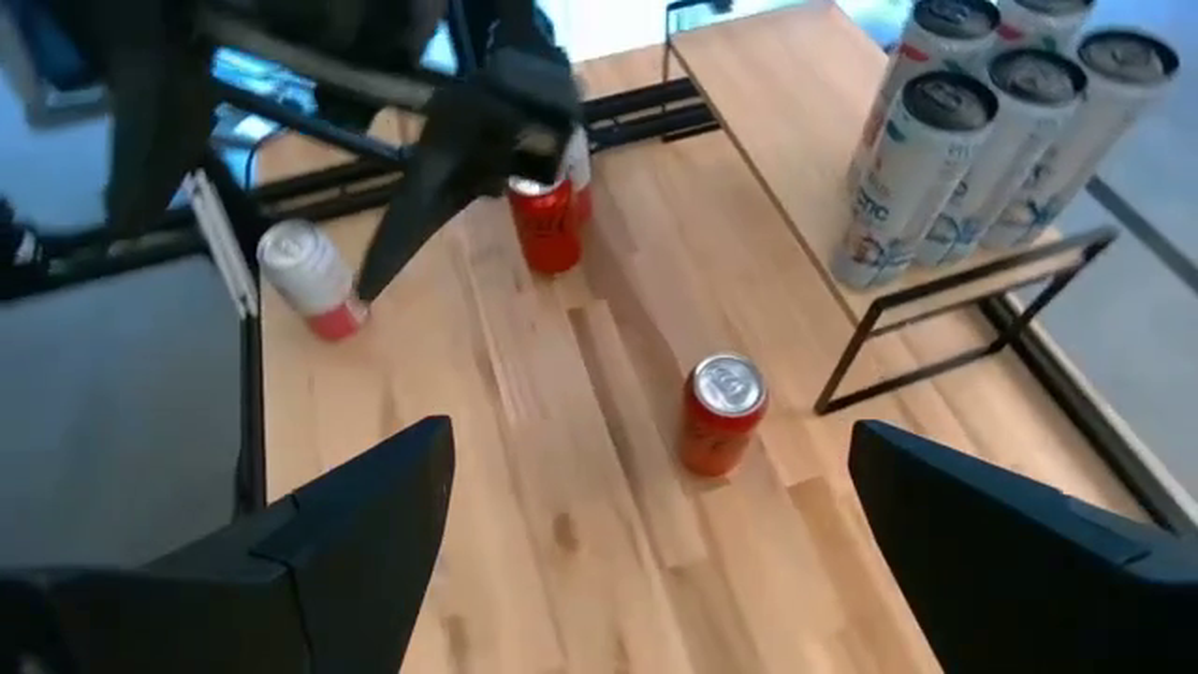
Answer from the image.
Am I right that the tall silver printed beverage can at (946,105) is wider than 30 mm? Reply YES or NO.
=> YES
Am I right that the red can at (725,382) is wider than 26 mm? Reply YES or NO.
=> YES
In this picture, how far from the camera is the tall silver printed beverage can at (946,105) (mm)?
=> 345
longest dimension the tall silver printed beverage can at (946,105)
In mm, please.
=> 158
